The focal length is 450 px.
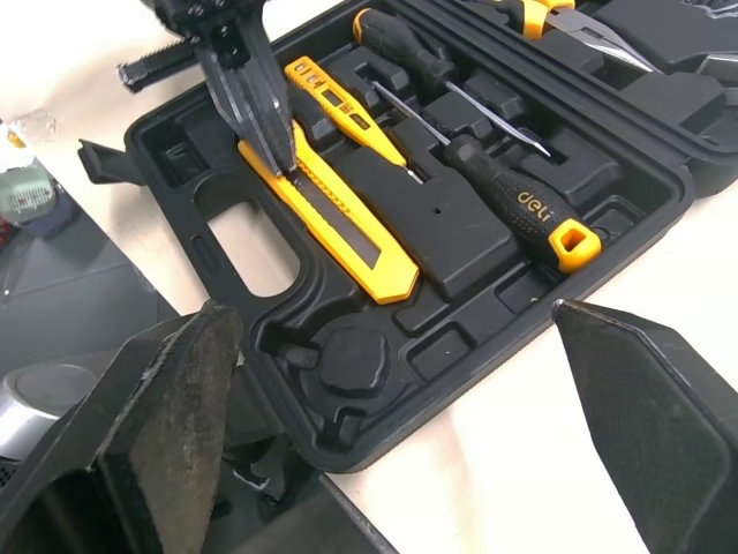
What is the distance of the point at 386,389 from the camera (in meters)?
0.167

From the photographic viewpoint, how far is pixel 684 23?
213mm

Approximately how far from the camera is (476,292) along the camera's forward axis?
184mm

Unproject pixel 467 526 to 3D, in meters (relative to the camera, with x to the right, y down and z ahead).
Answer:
(0.033, 0.085, 0.153)

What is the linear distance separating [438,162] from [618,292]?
9.5cm

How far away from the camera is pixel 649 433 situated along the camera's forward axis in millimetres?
69

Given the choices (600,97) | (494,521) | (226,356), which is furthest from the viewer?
(600,97)

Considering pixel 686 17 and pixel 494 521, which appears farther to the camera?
pixel 686 17

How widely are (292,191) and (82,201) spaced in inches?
5.76

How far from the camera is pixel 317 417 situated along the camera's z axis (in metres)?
0.162

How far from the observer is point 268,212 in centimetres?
21.2

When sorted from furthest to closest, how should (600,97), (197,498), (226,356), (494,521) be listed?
(600,97) > (494,521) > (226,356) > (197,498)

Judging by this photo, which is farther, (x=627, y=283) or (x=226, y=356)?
(x=627, y=283)

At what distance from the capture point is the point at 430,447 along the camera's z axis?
168 mm

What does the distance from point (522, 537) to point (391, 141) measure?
17.7 cm

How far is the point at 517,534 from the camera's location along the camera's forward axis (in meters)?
0.148

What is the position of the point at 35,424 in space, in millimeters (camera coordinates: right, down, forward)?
(-219, 94, 291)

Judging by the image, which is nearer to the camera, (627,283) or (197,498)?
(197,498)

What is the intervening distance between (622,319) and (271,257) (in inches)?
6.78

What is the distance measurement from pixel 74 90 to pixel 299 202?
225 mm

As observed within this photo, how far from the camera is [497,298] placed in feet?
0.597

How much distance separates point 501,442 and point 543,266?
7.2 cm

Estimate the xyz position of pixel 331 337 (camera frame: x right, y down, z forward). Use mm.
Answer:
(-16, 23, 180)
